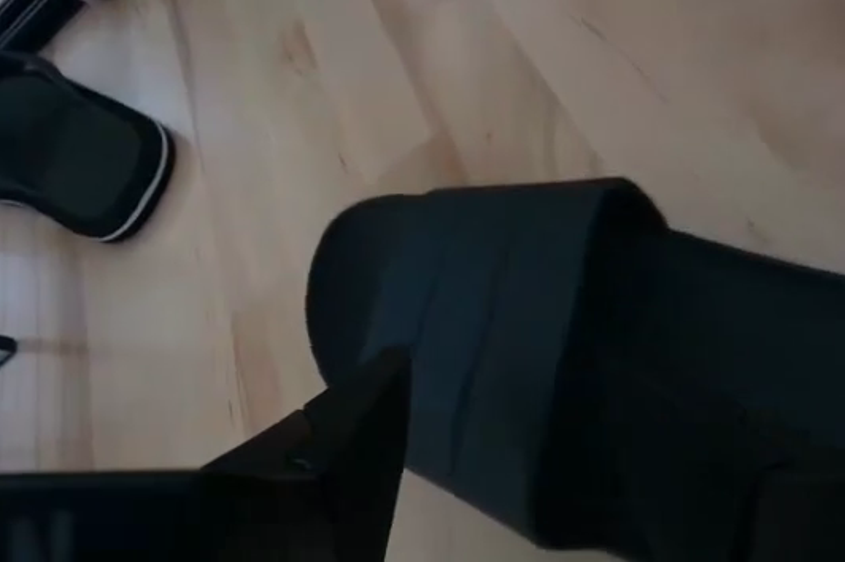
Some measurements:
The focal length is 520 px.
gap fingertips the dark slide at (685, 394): 4 centimeters
